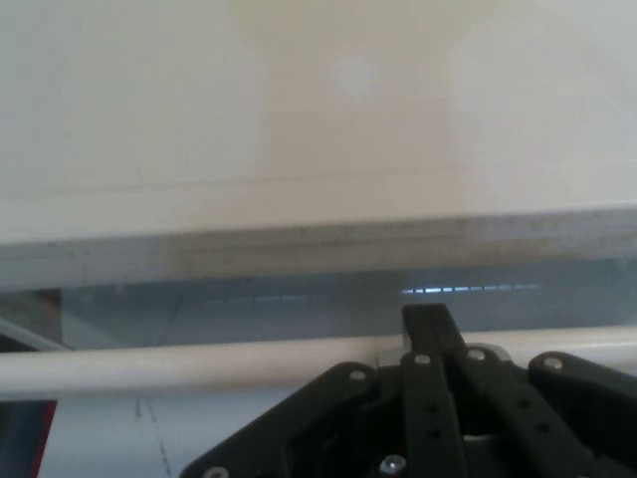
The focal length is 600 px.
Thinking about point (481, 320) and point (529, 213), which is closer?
point (529, 213)

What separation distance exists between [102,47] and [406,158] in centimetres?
15.6

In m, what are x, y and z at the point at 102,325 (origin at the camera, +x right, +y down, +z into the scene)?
(-0.154, 0.062, 0.431)

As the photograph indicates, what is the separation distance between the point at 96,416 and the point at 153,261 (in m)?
0.317

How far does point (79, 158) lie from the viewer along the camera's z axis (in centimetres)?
26.1

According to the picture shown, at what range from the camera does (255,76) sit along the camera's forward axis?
0.274m

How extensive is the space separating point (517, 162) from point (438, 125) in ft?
0.117

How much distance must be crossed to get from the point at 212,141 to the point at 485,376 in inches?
6.79

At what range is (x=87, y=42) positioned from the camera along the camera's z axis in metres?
0.290

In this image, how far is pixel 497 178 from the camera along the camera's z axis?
0.785ft

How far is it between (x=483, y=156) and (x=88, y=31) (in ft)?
0.644

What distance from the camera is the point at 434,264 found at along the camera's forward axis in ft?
0.850

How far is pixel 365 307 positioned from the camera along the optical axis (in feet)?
1.722

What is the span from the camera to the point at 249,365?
220mm

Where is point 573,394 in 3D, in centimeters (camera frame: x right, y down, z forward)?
(5.5, 3.4, 13.1)

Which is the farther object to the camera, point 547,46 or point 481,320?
point 481,320

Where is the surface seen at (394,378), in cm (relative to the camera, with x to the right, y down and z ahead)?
(1.7, 3.2, 13.5)

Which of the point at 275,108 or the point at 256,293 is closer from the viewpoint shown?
the point at 275,108

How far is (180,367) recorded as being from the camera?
221 mm

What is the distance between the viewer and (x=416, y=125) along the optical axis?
0.255 meters

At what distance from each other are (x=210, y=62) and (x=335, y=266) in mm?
112
